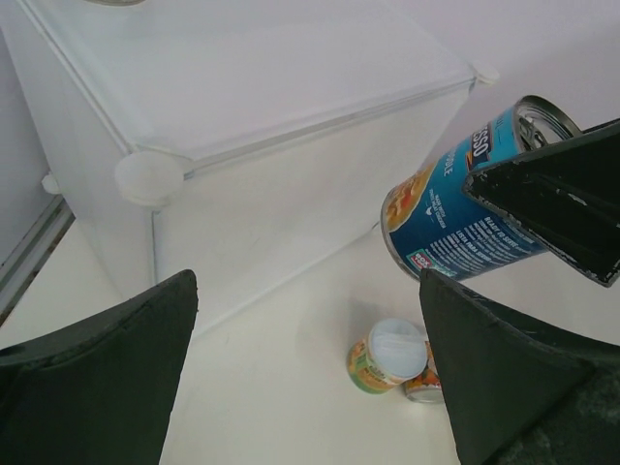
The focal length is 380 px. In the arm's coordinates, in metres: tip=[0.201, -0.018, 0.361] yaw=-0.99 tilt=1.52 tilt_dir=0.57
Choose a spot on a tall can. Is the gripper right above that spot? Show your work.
Tall can: at (436, 228)
Where the gripper would land: (219, 432)
Gap right in the image ≈ 0.087 m
Gap up in the image ≈ 0.062 m
Image right, in the arm's axes = (cos(yaw), sin(yaw)) = (cos(-0.99), sin(-0.99)) = (0.549, -0.836)
Image up, in the arm's axes = (-sin(yaw), cos(yaw)) = (0.836, 0.549)
Move = gap right × image right + gap up × image up = 0.087 × (0.549, -0.836) + 0.062 × (0.836, 0.549) = (0.100, -0.039) m
Goal = tip + move = (0.201, -0.018) + (0.100, -0.039) = (0.301, -0.057) m
Length of the move = √(0.100² + (-0.039)²) = 0.107 m
Lined up (within 0.02 m)? 0.107 ≥ 0.02, so no
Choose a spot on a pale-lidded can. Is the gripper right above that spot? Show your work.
Pale-lidded can: at (388, 357)
Where the gripper would land: (219, 432)
Gap right in the image ≈ 0.178 m
Gap up in the image ≈ 0.073 m
Image right, in the arm's axes = (cos(yaw), sin(yaw)) = (cos(-0.99), sin(-0.99)) = (0.549, -0.836)
Image up, in the arm's axes = (-sin(yaw), cos(yaw)) = (0.836, 0.549)
Move = gap right × image right + gap up × image up = 0.178 × (0.549, -0.836) + 0.073 × (0.836, 0.549) = (0.159, -0.109) m
Goal = tip + move = (0.201, -0.018) + (0.159, -0.109) = (0.360, -0.127) m
Length of the move = √(0.159² + (-0.109)²) = 0.193 m
Lined up (within 0.02 m)? 0.193 ≥ 0.02, so no
